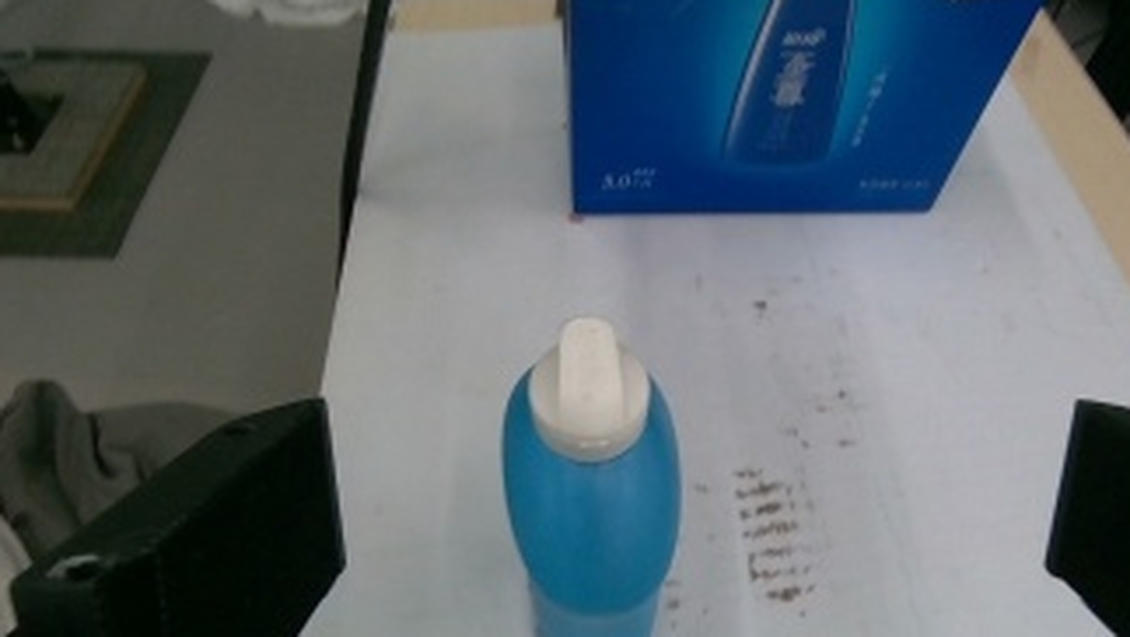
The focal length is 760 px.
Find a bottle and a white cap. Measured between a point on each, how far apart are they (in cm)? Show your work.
Bottle: pixel (589, 428), depth ≈ 19.9 cm
White cap: pixel (589, 376), depth ≈ 19.8 cm
Difference across the image ≈ 1.4 cm
Depth difference = 19.9 − 19.8 = 0.1 cm
Straight-line distance = √(difference across the image² + depth difference²) = √(1.4² + 0.1²) = 1.4 cm
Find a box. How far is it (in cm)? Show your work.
Position in the image: (778, 89)
Edges: (571, 89), (991, 89)
Size in the image = 991 − 571 = 420 px
Actual size ≈ 24.2 cm
Distance from the camera = focal length × actual size ÷ size in the image = 760 × 24.2 ÷ 420 = 43.8 cm
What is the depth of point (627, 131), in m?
0.448
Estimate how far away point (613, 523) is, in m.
0.210
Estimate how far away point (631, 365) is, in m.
0.205
